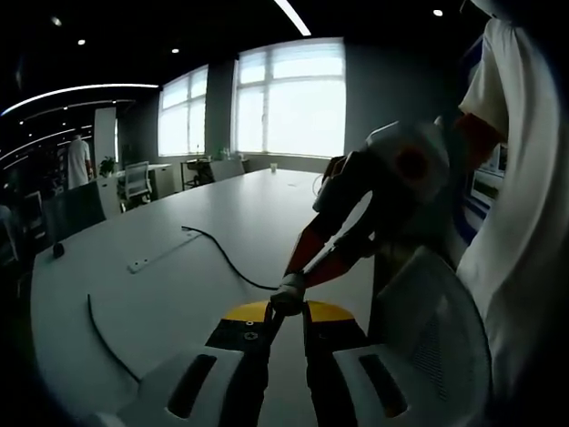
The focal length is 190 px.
Prompt: Which is closer: the gland @ (288,290), point (179,106)?
(a) the gland @ (288,290)
(b) point (179,106)
Response: a

Prompt: Would you say point (266,259) or point (289,267) is farther from the camera?
(a) point (289,267)
(b) point (266,259)
Response: b

Prompt: How much distance separates the camera from point (169,268)?
(a) 0.946 m
(b) 0.446 m
(c) 0.211 m
(d) 0.099 m
Response: b

Prompt: Estimate the real-world distance between the gland @ (288,290) and point (335,155).
(a) 2.514 m
(b) 1.685 m
Response: a

Prompt: How far off is point (281,179) from whoever took this picture?
(a) 4.026 m
(b) 2.561 m
(c) 1.629 m
Response: c

Prompt: is point (335,155) nearer to camera compared to point (151,279)
(a) No
(b) Yes
Response: a

